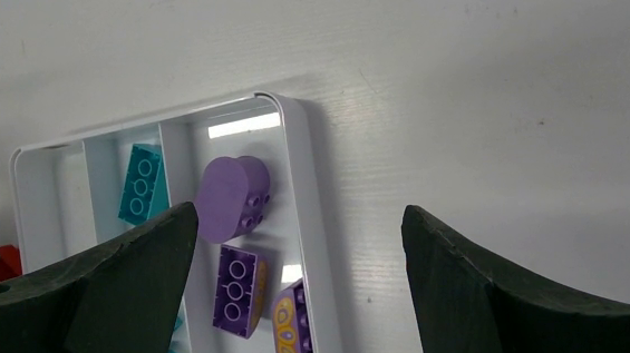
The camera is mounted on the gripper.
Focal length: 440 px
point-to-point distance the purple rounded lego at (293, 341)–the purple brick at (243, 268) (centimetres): 6.6
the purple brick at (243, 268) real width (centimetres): 3.5
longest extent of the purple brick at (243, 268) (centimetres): 6.1
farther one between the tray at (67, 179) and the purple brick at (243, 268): tray
